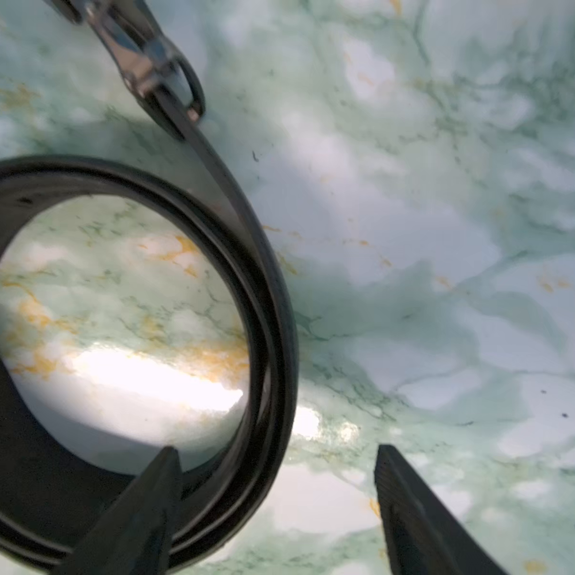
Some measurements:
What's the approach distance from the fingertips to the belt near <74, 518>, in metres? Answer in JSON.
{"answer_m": 0.013}
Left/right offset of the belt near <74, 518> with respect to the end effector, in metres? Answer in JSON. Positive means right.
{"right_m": -0.079}
